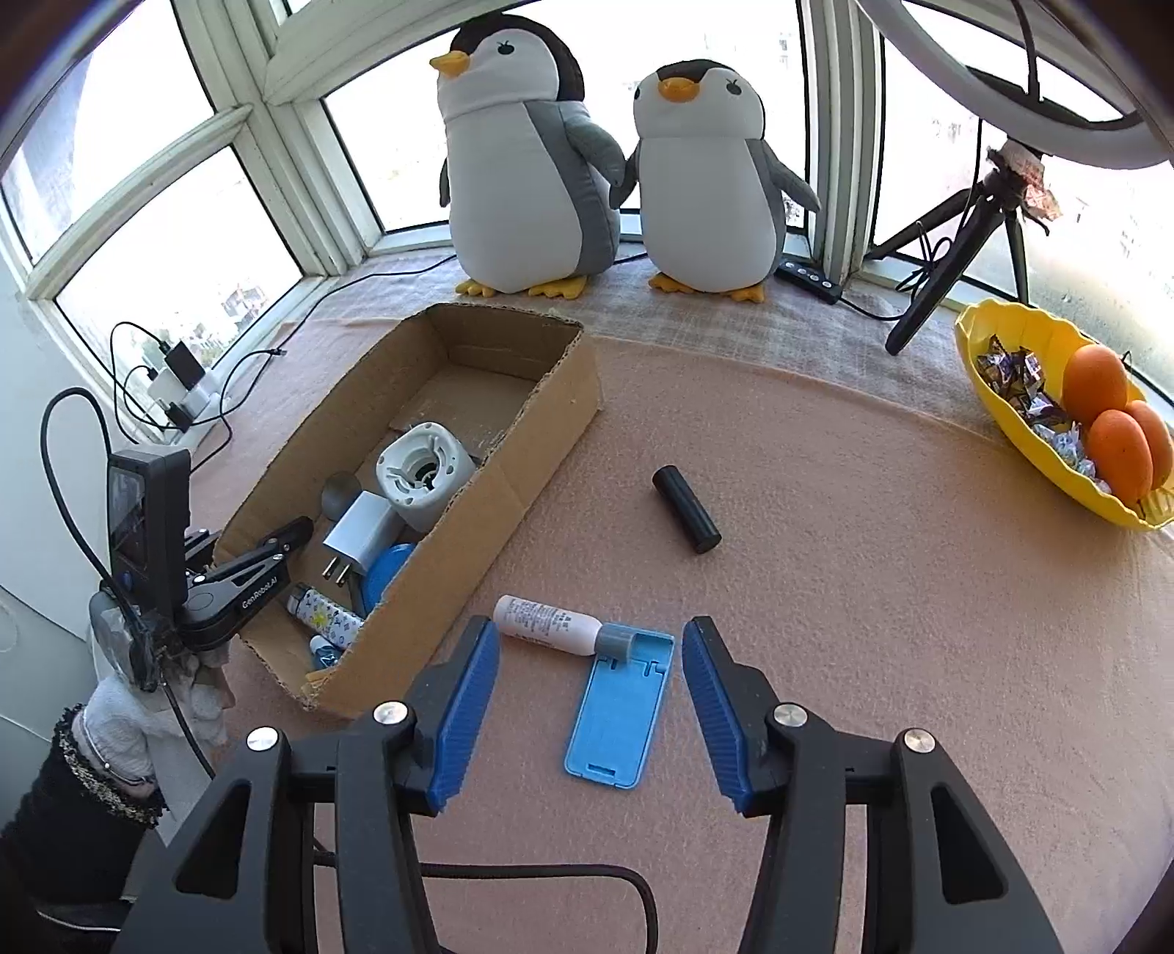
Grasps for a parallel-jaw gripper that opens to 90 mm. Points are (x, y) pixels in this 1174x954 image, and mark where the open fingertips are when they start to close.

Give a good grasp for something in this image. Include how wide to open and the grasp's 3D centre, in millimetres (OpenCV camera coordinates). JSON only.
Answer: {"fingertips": [[658, 526], [713, 499]], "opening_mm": 36, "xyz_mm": [54, 1, 248]}

